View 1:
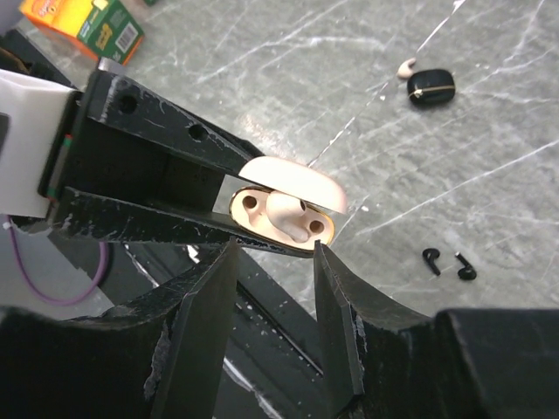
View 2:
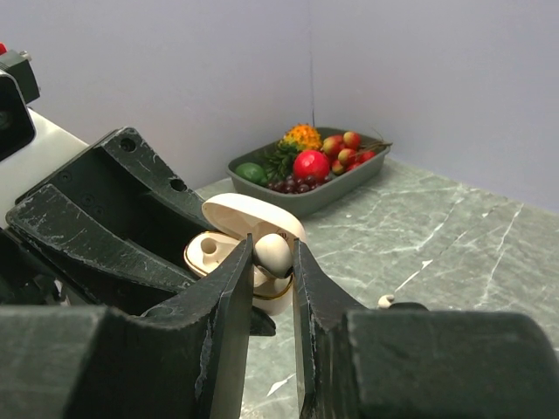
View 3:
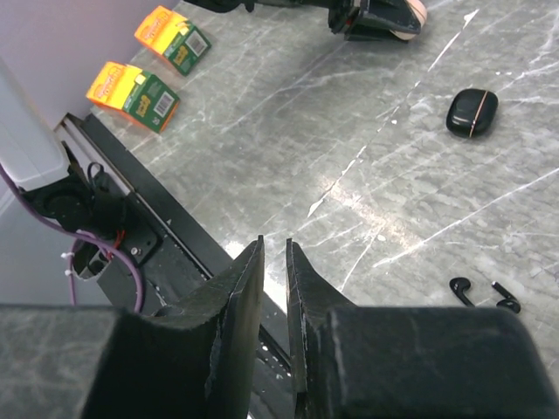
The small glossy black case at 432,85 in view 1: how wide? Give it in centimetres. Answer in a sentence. Width-wise, the small glossy black case at 432,85 in view 1 comes in at 5.3 cm.
